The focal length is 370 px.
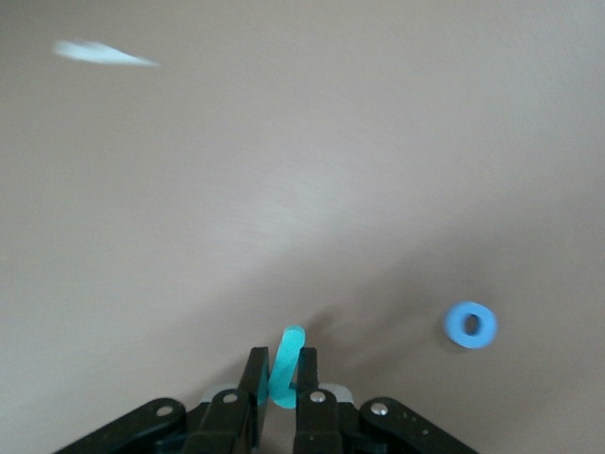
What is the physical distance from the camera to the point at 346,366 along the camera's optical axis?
203mm

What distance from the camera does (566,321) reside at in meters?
0.199

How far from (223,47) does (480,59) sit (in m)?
0.149

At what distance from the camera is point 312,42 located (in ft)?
0.695

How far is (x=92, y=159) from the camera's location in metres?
0.213

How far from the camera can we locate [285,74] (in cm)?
21.2

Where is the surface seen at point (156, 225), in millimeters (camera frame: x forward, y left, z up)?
(210, 86, 3)

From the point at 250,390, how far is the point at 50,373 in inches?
6.05

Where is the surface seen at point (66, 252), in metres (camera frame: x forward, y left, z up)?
(0.211, 0.139, -0.012)

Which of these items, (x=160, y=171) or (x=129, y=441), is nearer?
(x=129, y=441)

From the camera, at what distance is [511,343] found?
0.656ft

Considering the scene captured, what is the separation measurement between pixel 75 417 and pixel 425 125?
260 mm

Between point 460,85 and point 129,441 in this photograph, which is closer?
point 129,441

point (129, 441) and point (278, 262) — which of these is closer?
point (129, 441)

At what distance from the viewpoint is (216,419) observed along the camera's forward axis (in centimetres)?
10.5

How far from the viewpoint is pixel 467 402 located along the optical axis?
7.83 inches

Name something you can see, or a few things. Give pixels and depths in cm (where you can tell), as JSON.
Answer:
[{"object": "teal letter", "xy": [285, 368], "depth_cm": 14.5}, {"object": "blue ring", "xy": [471, 324]}]

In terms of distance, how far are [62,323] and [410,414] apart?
0.199 meters
